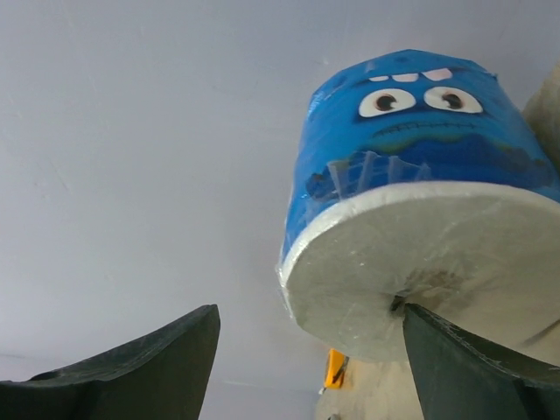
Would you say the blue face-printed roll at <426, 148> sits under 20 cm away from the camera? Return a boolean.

True

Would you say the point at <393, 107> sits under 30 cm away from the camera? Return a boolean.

True

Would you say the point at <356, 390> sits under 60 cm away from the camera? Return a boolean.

True

